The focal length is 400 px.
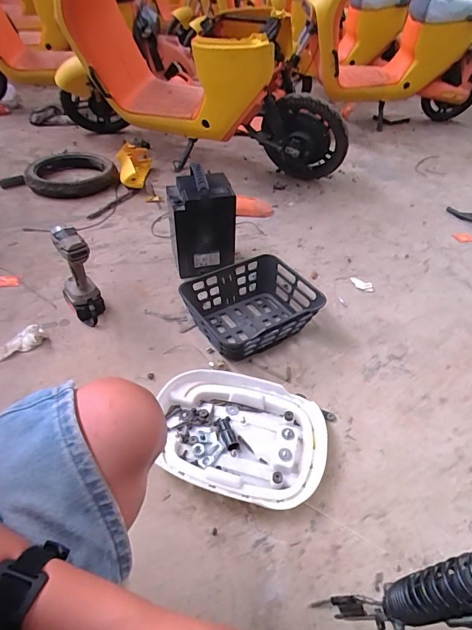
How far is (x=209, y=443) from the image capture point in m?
0.832

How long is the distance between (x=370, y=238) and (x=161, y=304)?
2.968 ft

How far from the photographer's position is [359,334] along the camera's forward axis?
115.4 centimetres

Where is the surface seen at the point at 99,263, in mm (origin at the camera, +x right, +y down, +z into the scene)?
(-445, -169, 1298)

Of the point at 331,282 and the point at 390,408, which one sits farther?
the point at 331,282

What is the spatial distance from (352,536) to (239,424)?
304 millimetres

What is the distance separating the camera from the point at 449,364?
1085 mm

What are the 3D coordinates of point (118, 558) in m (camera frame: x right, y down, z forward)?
(-0.111, 0.229, 0.373)

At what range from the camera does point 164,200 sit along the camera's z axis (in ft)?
5.256

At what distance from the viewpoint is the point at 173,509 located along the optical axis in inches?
29.33

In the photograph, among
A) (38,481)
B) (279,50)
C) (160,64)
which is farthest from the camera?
(160,64)

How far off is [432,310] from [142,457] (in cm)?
113.0

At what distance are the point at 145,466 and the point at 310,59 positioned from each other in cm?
275.4

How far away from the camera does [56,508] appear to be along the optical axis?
1.132 feet

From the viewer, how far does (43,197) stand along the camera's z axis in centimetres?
155.7

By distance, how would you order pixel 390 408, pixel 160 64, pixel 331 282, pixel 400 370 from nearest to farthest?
pixel 390 408
pixel 400 370
pixel 331 282
pixel 160 64

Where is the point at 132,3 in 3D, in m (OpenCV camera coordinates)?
(-0.448, -1.353, 1.728)

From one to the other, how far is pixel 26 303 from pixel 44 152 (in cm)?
97.3

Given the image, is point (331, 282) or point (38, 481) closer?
point (38, 481)

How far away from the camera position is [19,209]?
1.503 m

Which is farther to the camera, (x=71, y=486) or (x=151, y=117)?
(x=151, y=117)

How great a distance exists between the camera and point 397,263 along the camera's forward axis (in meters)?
1.448

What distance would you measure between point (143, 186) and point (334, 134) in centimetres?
89.3
